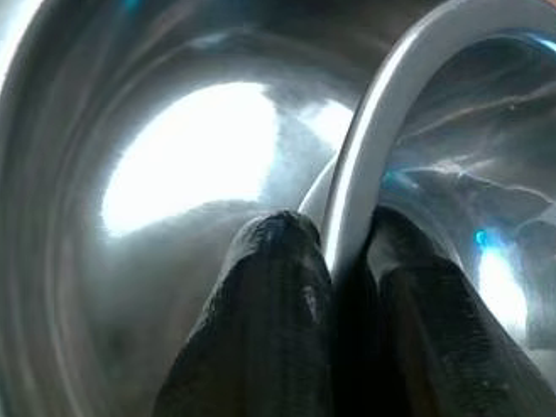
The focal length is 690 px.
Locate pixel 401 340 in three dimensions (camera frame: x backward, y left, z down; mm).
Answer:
(-68, -12, 13)

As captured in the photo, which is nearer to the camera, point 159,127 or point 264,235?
point 264,235

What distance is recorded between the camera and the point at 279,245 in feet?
0.248

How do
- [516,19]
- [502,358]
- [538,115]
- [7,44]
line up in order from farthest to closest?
[538,115] > [516,19] > [7,44] > [502,358]

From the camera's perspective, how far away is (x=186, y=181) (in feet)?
0.462

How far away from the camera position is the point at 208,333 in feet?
0.222

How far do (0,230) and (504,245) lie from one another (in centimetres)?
11.8

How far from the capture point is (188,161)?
142mm

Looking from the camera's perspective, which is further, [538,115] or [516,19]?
[538,115]

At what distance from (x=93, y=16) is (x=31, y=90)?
21mm

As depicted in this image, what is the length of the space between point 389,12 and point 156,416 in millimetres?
130

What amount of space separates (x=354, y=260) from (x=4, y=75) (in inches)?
2.25

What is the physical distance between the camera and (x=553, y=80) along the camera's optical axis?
143 mm

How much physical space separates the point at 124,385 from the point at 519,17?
0.318 ft

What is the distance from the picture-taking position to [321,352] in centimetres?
6.4

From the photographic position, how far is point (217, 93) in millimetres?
156

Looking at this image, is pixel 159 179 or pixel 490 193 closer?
pixel 159 179

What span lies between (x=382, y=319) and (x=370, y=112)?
30 millimetres

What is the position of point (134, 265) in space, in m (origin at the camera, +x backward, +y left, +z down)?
(-0.130, 0.027, 0.011)

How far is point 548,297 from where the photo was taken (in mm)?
167

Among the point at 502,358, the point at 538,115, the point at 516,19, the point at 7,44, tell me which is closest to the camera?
the point at 502,358

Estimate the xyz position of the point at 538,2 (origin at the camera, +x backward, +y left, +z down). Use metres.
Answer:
(-0.126, -0.049, -0.038)

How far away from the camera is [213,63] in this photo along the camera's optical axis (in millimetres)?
160
